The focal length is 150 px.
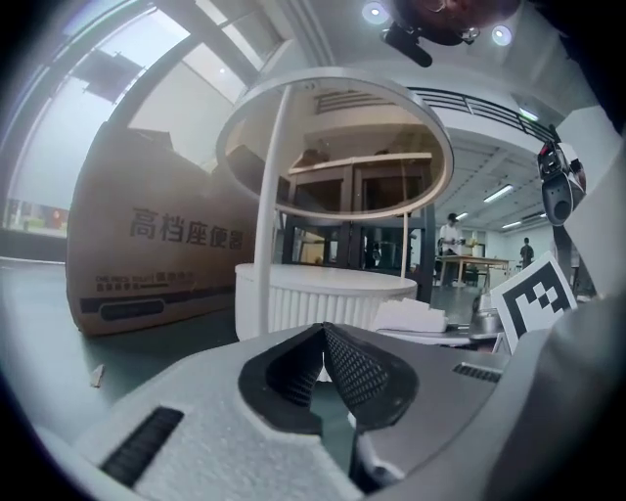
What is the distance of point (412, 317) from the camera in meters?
0.14

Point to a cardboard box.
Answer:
(146, 244)

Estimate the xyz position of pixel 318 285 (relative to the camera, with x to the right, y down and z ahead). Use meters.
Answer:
(0.000, 0.044, 0.185)

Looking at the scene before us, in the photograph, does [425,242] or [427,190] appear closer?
[427,190]

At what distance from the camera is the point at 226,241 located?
0.50m

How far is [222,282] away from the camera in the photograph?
0.49 metres

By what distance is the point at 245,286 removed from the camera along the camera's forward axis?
225 millimetres

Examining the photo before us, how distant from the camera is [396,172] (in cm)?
64.2

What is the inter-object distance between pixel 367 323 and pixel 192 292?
50.1 cm

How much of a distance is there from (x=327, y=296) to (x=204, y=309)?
1.592 feet

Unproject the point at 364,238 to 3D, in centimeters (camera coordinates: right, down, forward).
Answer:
(22.8, -6.0, 71.0)

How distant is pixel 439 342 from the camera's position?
9.5cm

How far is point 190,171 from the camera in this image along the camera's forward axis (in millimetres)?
331

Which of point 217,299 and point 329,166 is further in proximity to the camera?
point 329,166

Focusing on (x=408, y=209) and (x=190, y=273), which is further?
(x=408, y=209)

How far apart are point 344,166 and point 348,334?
0.84 m

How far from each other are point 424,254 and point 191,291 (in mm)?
896

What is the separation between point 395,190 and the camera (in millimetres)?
736
